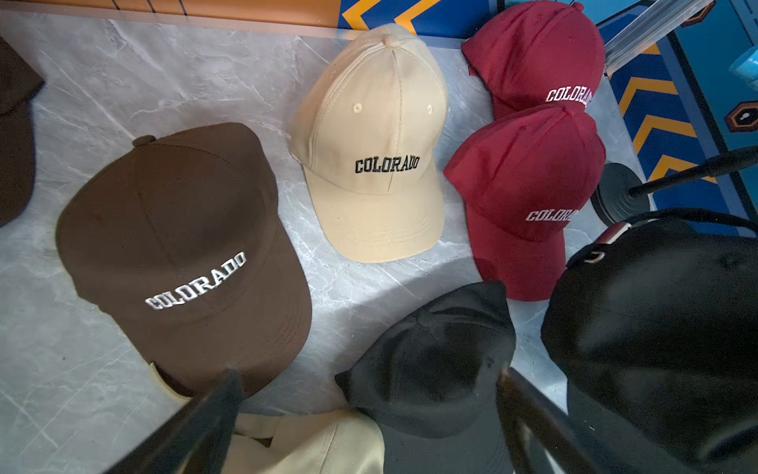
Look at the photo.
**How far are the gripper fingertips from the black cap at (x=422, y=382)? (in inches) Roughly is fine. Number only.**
7

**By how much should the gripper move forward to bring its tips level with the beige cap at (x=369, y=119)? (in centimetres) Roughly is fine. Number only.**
22

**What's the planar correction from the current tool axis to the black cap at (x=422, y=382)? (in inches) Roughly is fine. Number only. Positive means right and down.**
2, 5

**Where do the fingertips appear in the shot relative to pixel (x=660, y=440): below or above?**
above

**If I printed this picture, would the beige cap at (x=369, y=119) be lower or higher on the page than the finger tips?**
higher

